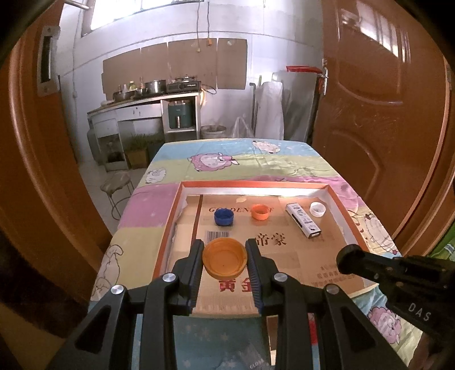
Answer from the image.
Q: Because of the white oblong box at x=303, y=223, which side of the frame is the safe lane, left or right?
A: left
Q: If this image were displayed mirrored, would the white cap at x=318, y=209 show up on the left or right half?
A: left
